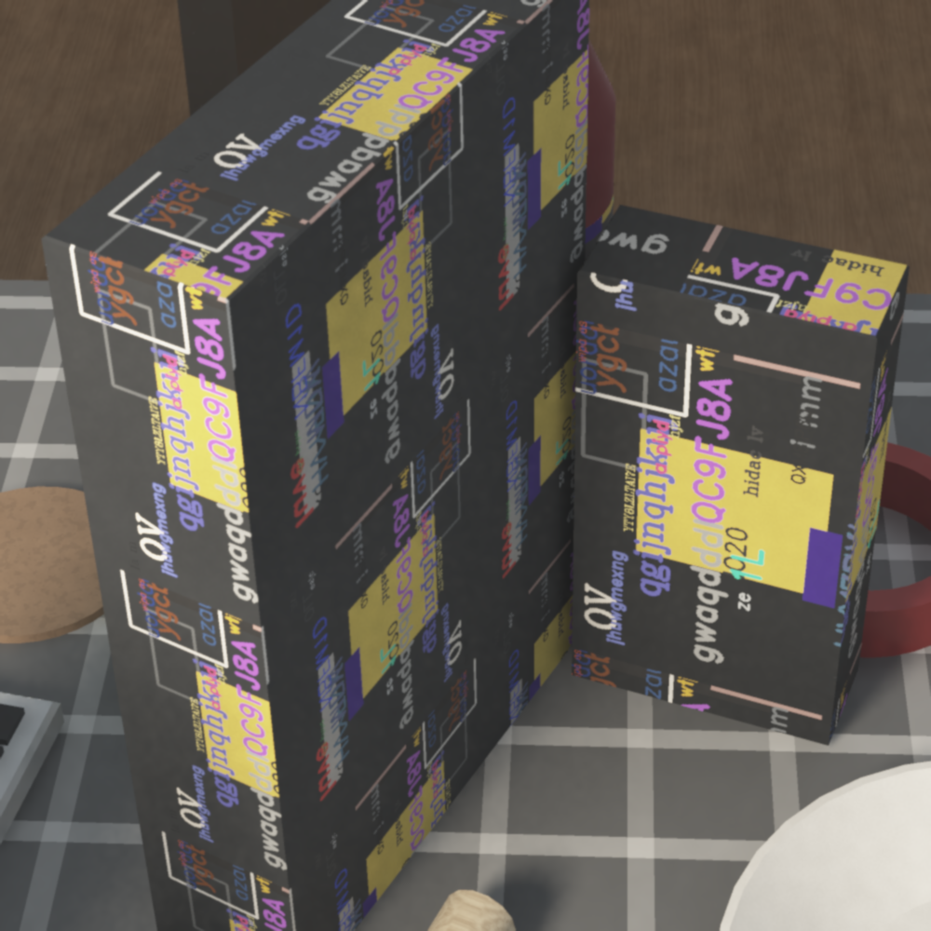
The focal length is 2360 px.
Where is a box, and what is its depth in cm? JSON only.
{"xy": [729, 465], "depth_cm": 77.6}
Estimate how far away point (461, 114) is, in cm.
65.8
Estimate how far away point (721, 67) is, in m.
2.660
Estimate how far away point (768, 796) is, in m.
0.824
